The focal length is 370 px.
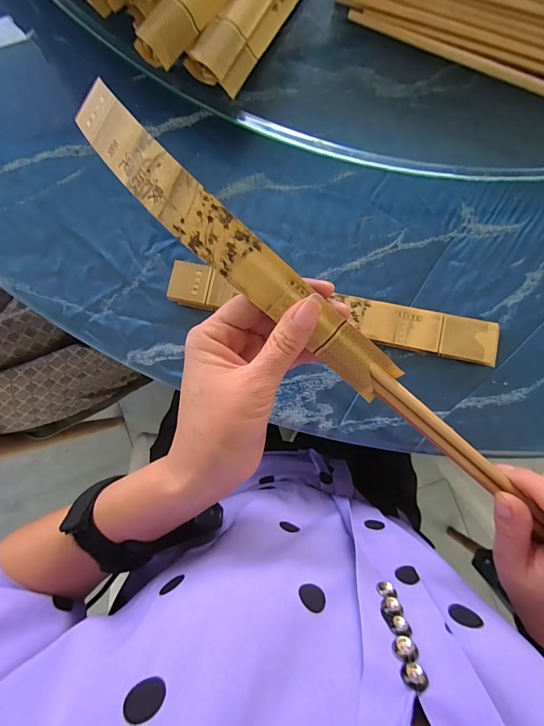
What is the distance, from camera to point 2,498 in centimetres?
95.9

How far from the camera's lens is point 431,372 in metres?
0.306

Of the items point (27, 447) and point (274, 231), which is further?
point (27, 447)

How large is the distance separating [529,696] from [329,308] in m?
0.207

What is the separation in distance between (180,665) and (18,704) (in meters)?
0.076

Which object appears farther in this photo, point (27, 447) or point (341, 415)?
point (27, 447)

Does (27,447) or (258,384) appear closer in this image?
(258,384)

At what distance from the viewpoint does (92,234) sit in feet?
1.001

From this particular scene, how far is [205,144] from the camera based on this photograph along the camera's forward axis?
0.316 m

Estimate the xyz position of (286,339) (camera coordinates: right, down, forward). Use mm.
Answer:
(8, -13, 197)

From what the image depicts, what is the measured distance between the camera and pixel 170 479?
20.4 cm

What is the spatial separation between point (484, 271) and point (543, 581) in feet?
0.764

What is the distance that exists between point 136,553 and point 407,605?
171mm

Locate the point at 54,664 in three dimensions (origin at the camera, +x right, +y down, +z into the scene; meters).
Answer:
(-0.107, 0.148, 0.180)

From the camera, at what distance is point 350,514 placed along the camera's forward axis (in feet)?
1.010

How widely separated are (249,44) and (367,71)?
112mm

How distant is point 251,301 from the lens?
0.209 metres

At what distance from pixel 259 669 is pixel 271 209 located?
0.307 m

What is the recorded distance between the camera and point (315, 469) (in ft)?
1.378

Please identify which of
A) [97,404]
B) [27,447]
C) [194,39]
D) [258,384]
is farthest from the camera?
[97,404]

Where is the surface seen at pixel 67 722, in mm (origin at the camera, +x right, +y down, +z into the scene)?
(-86, 150, 153)

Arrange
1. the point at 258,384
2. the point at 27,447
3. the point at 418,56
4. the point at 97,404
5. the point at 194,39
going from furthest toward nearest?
the point at 97,404 > the point at 27,447 > the point at 418,56 > the point at 194,39 > the point at 258,384

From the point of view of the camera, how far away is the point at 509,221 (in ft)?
1.048
